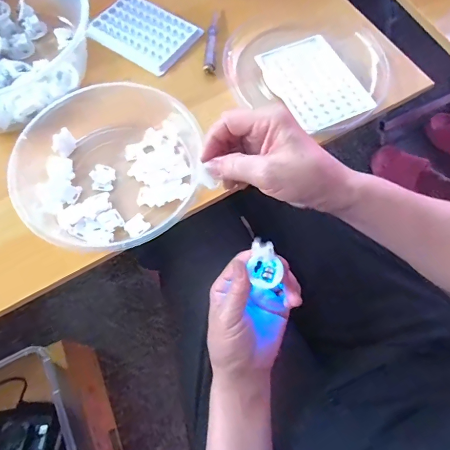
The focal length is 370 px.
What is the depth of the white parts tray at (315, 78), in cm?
45.9
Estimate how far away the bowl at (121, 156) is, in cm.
39.4
